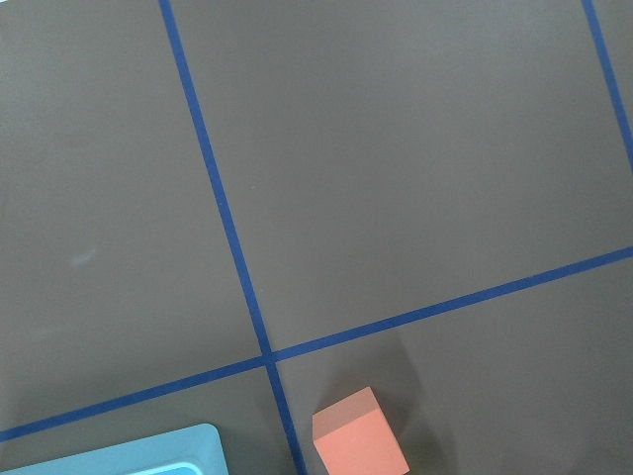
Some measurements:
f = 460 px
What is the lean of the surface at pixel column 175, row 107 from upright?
90°
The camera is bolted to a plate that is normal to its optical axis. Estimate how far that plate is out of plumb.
88°
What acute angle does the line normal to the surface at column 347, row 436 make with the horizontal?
85°
